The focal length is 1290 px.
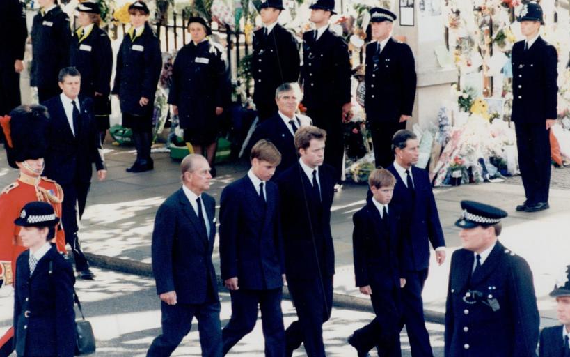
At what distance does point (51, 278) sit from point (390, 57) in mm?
7158

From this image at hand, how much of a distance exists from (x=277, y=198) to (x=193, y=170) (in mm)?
733

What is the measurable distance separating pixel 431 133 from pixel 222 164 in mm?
3010

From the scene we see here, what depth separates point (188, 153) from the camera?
54.9 ft

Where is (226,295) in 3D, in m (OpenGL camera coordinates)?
(-0.52, -1.05, -11.53)

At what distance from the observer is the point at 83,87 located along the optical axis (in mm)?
16776

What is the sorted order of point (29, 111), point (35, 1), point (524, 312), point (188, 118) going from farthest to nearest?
point (35, 1) > point (188, 118) > point (29, 111) > point (524, 312)

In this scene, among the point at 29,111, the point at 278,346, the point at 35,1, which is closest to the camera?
the point at 278,346

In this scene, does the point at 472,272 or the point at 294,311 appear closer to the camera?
the point at 472,272

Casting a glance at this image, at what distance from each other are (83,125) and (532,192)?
15.9 feet

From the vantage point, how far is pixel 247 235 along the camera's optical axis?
8856 mm

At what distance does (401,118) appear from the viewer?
14.0 metres

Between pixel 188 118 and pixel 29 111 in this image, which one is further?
pixel 188 118

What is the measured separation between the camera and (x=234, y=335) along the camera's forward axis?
8960mm

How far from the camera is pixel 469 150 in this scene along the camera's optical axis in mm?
15232

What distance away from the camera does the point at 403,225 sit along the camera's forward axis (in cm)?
932

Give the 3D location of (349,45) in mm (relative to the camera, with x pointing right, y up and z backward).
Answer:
(795, 1629, -15914)

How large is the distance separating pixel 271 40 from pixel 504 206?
3336 millimetres

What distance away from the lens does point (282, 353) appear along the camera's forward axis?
867 centimetres

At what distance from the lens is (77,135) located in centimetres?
1188

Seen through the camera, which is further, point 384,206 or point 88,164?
point 88,164

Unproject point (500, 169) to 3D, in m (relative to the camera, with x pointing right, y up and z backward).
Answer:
(2.59, 0.11, -15.60)

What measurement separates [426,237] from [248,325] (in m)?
1.50
